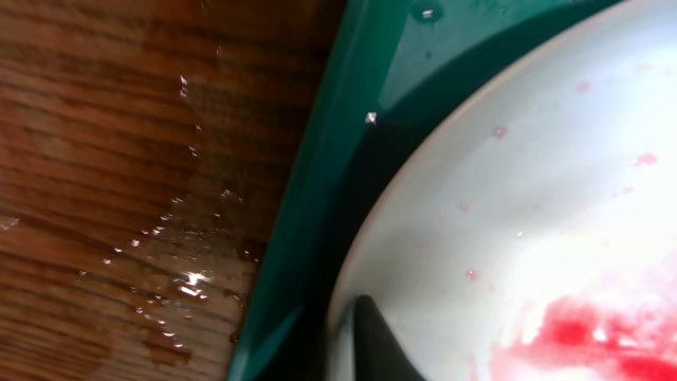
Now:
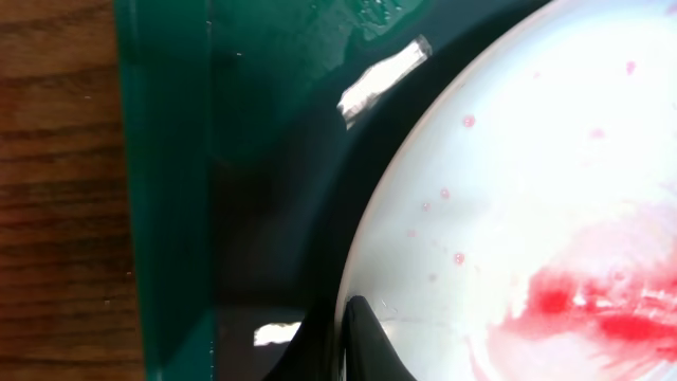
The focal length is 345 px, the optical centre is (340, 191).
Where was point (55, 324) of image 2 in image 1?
[158, 228]
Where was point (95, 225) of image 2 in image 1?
[231, 143]
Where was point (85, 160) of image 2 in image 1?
[246, 75]
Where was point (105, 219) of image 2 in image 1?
[243, 140]
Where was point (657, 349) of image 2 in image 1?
out of view
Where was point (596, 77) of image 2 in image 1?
out of view
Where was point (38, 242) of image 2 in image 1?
[172, 143]
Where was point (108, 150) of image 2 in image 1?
[272, 72]
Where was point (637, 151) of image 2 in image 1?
out of view
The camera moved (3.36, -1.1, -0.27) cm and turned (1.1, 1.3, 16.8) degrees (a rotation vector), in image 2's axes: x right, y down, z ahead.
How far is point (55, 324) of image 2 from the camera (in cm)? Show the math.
In image 1: (158, 228)
Lens distortion: small
Without the rotation = (158, 228) rotated by (-1.1, -1.3, -16.8) degrees = (167, 288)
Shift in x = 167 - 55 = 112 px
Pixels from centre = 167 - 340 = -173 px
Depth = (focal length * move right - pixels from centre * move ahead) / shift = (345 * 3.36 - (-173) * (-0.27)) / 112 = (1159.2 - 46.71) / 112 = 1112.49 / 112 = 9.9 cm
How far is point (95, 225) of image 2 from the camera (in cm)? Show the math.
In image 1: (231, 143)
Lens distortion: small
Without the rotation = (231, 143) rotated by (-1.1, -1.3, -16.8) degrees = (214, 184)
Shift in x = 214 - 95 = 119 px
Pixels from centre = 214 - 340 = -126 px
Depth = (focal length * move right - pixels from centre * move ahead) / shift = (345 * 3.36 - (-126) * (-0.27)) / 119 = (1159.2 - 34.02) / 119 = 1125.18 / 119 = 9.5 cm
